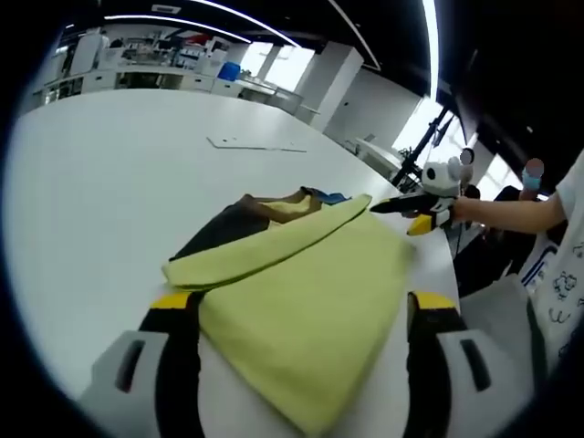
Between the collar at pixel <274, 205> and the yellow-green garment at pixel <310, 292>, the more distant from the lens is the collar.
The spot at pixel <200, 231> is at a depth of sixteen centimetres.
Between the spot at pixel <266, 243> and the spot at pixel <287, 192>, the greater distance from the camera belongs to the spot at pixel <287, 192>.
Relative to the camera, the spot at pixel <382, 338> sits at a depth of sixteen centimetres.
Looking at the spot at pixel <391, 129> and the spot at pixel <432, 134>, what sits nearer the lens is the spot at pixel <432, 134>.
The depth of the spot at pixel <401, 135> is four hundred twelve centimetres.
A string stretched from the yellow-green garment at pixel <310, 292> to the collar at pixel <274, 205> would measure twelve centimetres.
